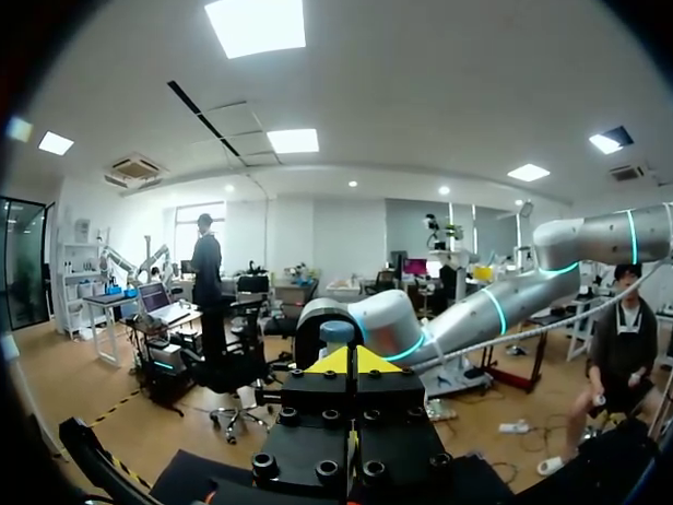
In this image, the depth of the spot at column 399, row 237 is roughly 512.9 centimeters.
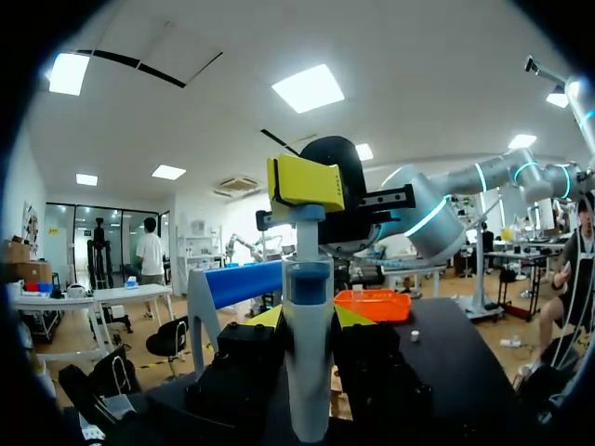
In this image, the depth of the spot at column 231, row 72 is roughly 128.2 centimeters.
